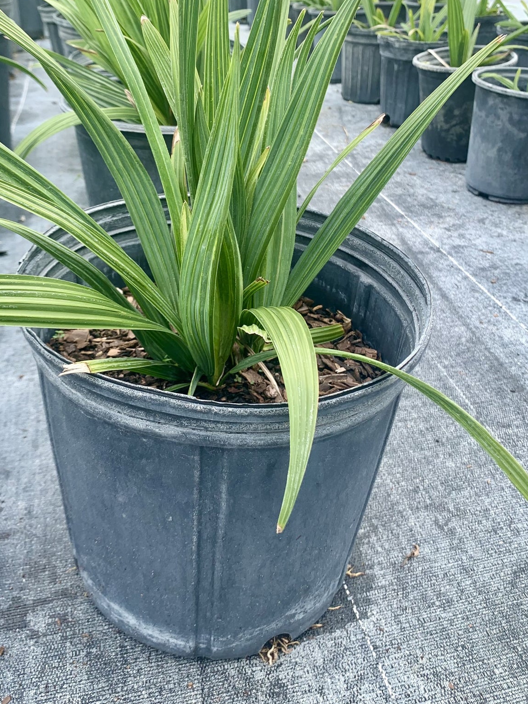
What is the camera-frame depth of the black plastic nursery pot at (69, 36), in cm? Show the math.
Opposite edges: (59, 14), (70, 59)
Actual size across the view ≈ 20.1 cm
Apparent size = sqrt((70 - 59)^2 + (59 - 14)^2) = 46 px
Focal length ≈ 650 px
Depth = focal length * actual size / apparent size = 650 * 20.1 / 46 = 284.0 cm
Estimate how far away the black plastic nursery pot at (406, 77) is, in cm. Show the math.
Opposite edges: (396, 37), (396, 127)
Actual size across the view ≈ 35.8 cm
Apparent size = 127 - 37 = 90 px
Depth = focal length * actual size / apparent size = 650 * 35.8 / 90 = 258.6 cm
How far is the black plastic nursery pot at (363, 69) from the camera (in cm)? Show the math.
Opposite edges: (360, 28), (360, 103)
Actual size across the view ≈ 33.7 cm
Apparent size = 103 - 28 = 75 px
Depth = focal length * actual size / apparent size = 650 * 33.7 / 75 = 292.1 cm
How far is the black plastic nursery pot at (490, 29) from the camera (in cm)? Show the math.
Opposite edges: (486, 15), (486, 44)
Actual size across the view ≈ 13.8 cm
Apparent size = 44 - 15 = 29 px
Depth = focal length * actual size / apparent size = 650 * 13.8 / 29 = 309.3 cm
